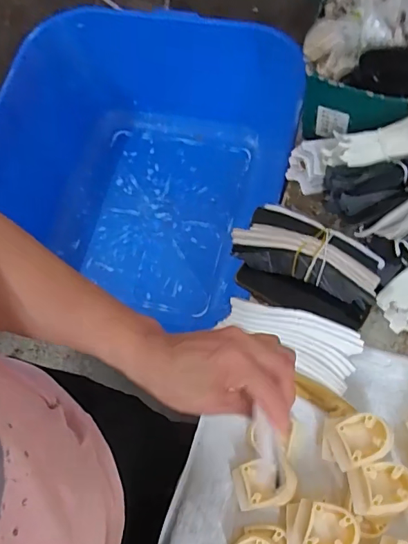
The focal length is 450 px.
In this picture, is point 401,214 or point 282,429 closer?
point 282,429

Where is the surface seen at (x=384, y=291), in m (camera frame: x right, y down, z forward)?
(0.216, 0.025, 0.522)

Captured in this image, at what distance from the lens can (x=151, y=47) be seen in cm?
97.5

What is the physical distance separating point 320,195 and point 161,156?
48.1 centimetres

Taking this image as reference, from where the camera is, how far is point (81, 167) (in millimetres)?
1056

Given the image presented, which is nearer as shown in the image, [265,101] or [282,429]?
[282,429]

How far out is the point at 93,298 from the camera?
0.34 metres

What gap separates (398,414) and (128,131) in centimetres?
81.5

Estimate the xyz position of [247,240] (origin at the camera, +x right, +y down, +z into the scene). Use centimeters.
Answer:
(5.4, -3.0, 54.7)

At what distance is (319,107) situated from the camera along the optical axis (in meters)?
0.61

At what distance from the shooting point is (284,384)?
312mm

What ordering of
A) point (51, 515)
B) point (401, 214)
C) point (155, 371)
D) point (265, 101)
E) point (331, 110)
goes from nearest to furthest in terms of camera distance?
point (51, 515) < point (155, 371) < point (401, 214) < point (331, 110) < point (265, 101)

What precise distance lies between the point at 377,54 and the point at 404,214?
17.3cm

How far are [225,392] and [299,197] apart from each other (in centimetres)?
38.1

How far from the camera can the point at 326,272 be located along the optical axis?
509mm

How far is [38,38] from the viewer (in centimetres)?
98.5

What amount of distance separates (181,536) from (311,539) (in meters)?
0.14

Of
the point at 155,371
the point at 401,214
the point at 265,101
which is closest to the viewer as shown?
the point at 155,371

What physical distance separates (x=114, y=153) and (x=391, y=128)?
64.8 centimetres

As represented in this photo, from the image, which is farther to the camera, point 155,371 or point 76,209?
point 76,209

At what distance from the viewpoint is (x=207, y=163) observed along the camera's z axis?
3.301 feet

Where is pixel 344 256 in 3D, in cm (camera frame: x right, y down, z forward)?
(16.3, -1.3, 52.0)

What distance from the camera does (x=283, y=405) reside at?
12.38 inches
